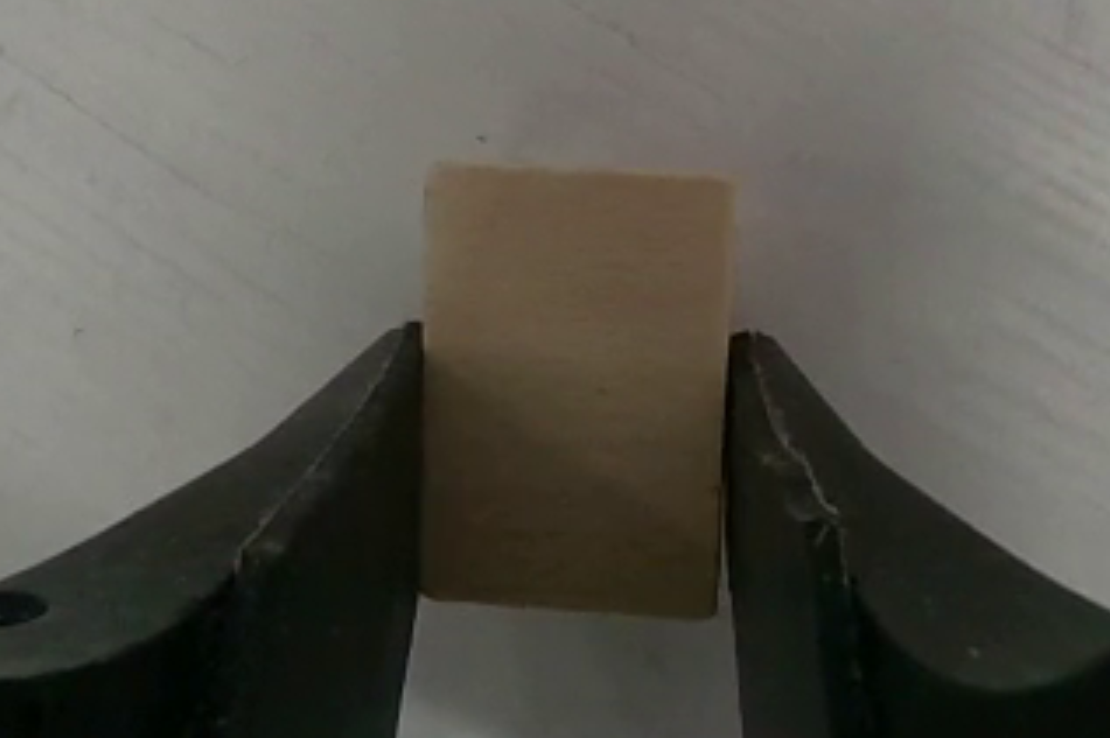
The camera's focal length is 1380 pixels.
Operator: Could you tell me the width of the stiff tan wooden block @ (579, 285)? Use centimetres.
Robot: 2.9 centimetres
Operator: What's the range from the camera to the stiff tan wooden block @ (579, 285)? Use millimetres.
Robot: 132 millimetres
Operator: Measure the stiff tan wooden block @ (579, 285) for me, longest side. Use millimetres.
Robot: 43 millimetres
